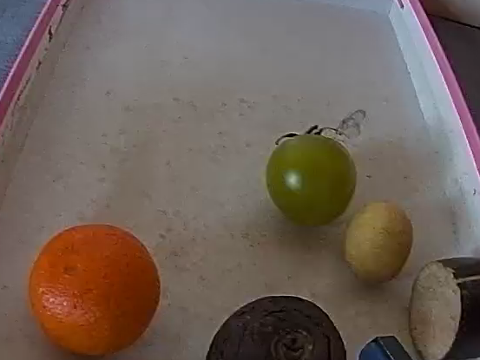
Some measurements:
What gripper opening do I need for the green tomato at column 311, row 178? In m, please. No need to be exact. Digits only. 0.03
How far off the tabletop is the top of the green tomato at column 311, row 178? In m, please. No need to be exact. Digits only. 0.03
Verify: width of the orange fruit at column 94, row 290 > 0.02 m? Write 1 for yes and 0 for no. 1
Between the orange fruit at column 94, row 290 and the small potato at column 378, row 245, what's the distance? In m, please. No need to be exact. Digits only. 0.09
